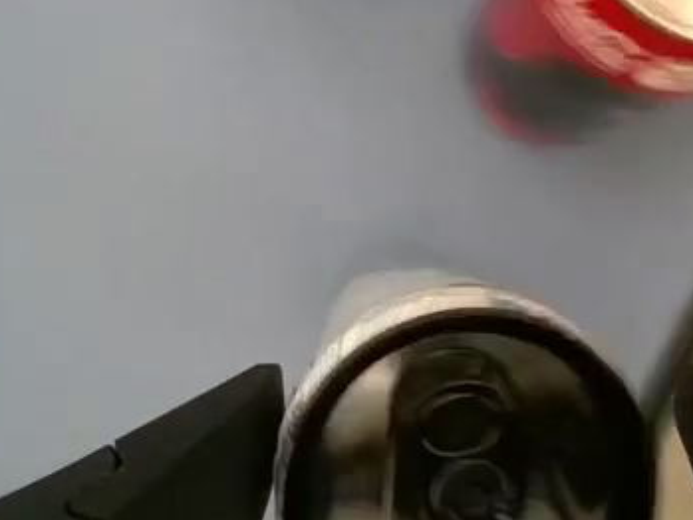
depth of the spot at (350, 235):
24.1 cm
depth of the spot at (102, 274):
24.5 cm
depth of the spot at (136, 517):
6.5 cm
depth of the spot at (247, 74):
23.8 cm
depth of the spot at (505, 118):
23.6 cm
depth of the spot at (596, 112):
23.5 cm
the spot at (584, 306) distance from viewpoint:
24.1 cm
